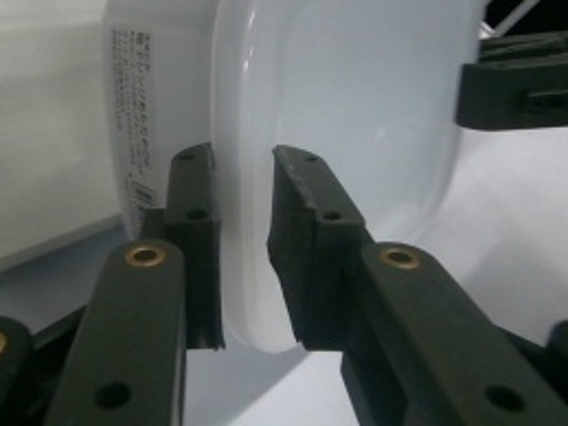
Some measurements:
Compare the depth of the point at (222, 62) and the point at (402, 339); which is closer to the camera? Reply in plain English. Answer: The point at (402, 339) sits closer.
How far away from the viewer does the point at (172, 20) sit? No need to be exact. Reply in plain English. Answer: About 109 mm.
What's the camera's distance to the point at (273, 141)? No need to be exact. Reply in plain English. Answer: 107 mm, roughly.
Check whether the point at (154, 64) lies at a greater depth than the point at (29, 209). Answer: Nope
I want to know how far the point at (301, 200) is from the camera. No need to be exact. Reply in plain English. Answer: Roughly 88 mm.
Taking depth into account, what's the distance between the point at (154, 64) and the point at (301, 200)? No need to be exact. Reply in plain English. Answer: Roughly 57 mm in a straight line.
